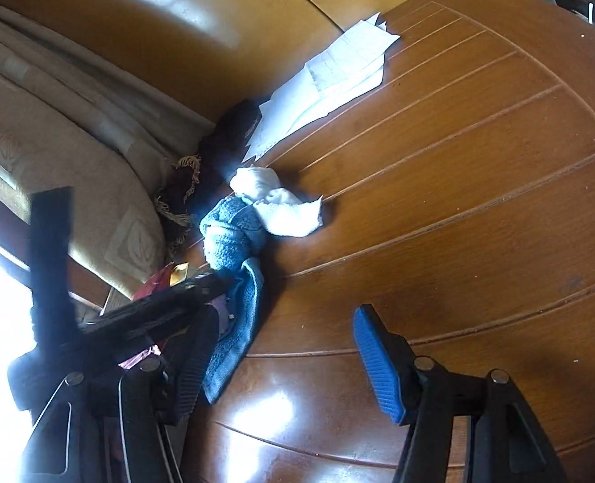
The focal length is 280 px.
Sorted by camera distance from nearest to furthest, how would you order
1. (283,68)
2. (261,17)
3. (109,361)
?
(109,361), (261,17), (283,68)

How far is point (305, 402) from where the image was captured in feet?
0.476

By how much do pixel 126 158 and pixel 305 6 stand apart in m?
0.461

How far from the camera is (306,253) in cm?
21.5

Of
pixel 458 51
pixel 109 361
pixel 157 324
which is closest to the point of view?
pixel 109 361

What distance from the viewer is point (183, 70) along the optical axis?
50.9 centimetres

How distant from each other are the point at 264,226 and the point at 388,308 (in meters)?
0.137

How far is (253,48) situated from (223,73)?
95 mm

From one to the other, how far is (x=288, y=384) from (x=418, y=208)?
0.138 metres

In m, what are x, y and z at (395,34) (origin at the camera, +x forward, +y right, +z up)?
(0.290, 0.142, 0.292)

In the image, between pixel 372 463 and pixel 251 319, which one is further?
pixel 251 319

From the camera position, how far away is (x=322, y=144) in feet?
0.926

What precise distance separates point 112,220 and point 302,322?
0.403 m

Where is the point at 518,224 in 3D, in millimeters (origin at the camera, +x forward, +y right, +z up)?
(104, 110, 8)

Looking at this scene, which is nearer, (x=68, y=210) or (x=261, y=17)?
(x=68, y=210)

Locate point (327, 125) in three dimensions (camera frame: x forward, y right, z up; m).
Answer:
(0.298, 0.036, 0.134)

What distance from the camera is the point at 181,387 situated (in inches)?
2.72

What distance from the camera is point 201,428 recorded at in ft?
0.641

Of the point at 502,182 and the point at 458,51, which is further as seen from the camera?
the point at 458,51

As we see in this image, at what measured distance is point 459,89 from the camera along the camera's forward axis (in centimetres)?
16.8

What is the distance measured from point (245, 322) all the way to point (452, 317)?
0.516 feet

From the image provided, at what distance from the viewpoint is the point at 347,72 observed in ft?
1.063

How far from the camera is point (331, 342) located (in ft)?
0.512
